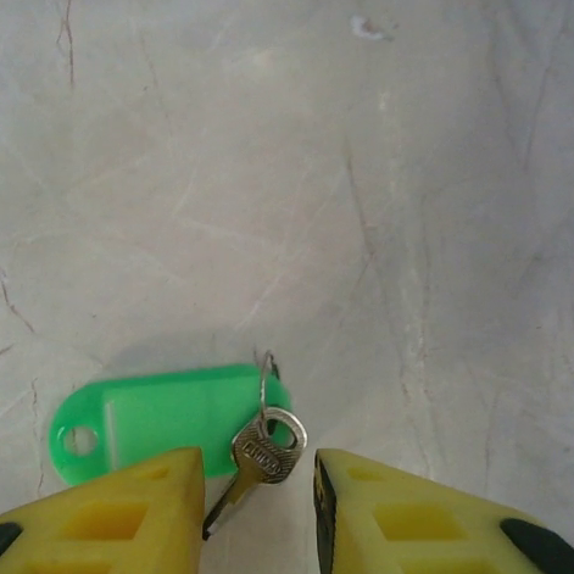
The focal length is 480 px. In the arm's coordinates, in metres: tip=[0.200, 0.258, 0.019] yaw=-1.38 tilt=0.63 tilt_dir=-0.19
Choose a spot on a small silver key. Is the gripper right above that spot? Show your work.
Small silver key: pixel (266, 447)
Spot straight below the gripper: (256, 470)
Gap right in the picture ≈ 0.002 m
Gap up in the picture ≈ 0.005 m
Picture right, in the arm's axes = (cos(yaw), sin(yaw)) = (cos(-1.38), sin(-1.38)) = (0.190, -0.982)
Picture up, in the arm's axes = (-sin(yaw), cos(yaw)) = (0.982, 0.190)
Move = gap right · picture right + gap up · picture up = 0.002 · (0.190, -0.982) + 0.005 · (0.982, 0.190) = (0.005, -0.001) m
Target = tip + move = (0.200, 0.258) + (0.005, -0.001) = (0.205, 0.257) m
Length of the move = √(0.005² + (-0.001)²) = 0.005 m
Lined up (within 0.02 m)? 0.005 < 0.02, so yes
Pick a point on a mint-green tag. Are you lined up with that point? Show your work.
Mint-green tag: pixel (167, 419)
Spot straight below the gripper: (256, 470)
Gap right in the picture ≈ -0.017 m
Gap up in the picture ≈ 0.010 m
Picture right, in the arm's axes = (cos(yaw), sin(yaw)) = (cos(-1.38), sin(-1.38)) = (0.190, -0.982)
Picture up, in the arm's axes = (-sin(yaw), cos(yaw)) = (0.982, 0.190)
Move = gap right · picture right + gap up · picture up = -0.017 · (0.190, -0.982) + 0.010 · (0.982, 0.190) = (0.007, 0.019) m
Target = tip + move = (0.200, 0.258) + (0.007, 0.019) = (0.207, 0.277) m
Length of the move = √(0.007² + 0.019²) = 0.02025 m
Lined up (within 0.02 m)? 0.02025 ≥ 0.02, so no
